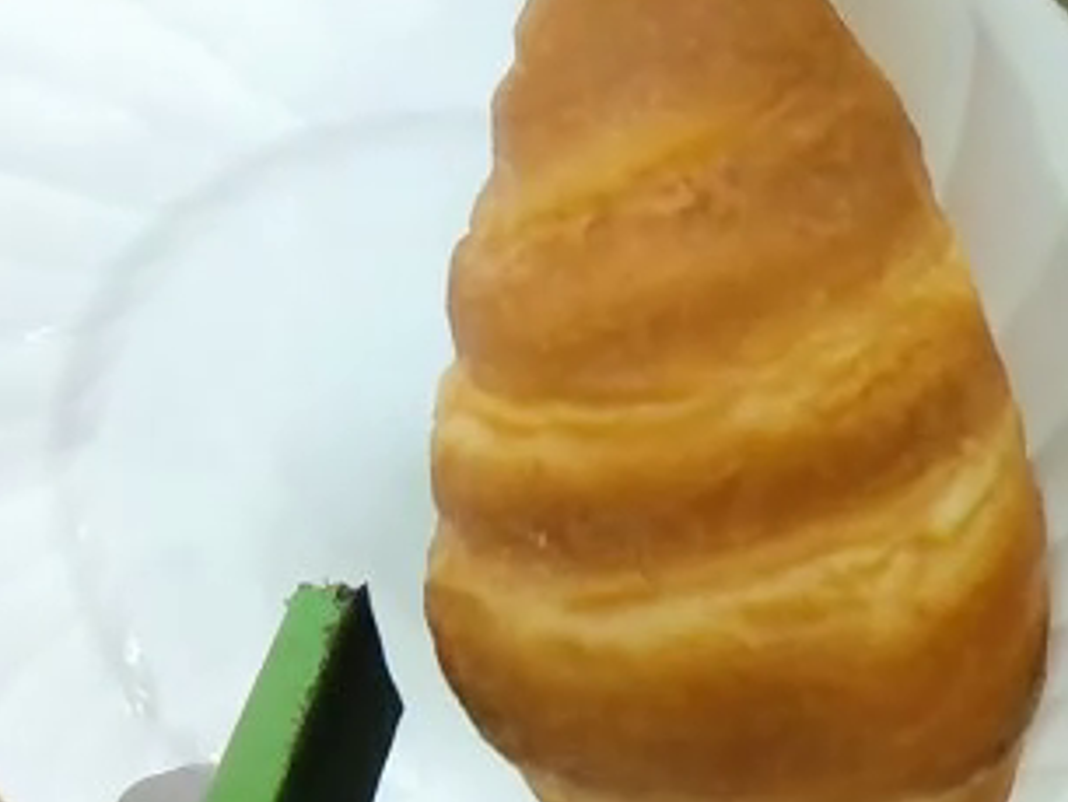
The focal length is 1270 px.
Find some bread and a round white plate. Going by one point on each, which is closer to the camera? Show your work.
Bread: pixel (737, 600), depth ≈ 11.4 cm
Round white plate: pixel (176, 162), depth ≈ 14.8 cm
Comparison: 11.4 < 14.8
Closer: bread
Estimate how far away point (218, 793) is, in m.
0.107
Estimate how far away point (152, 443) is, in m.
0.170
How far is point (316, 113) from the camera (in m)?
0.144
